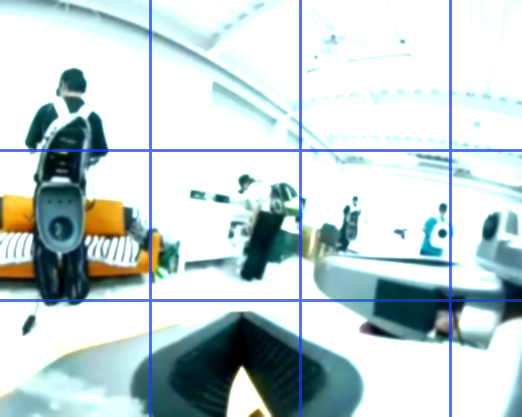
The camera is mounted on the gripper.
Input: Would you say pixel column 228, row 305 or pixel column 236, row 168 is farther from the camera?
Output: pixel column 236, row 168
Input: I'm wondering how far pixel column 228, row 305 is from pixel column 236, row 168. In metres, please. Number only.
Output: 2.01
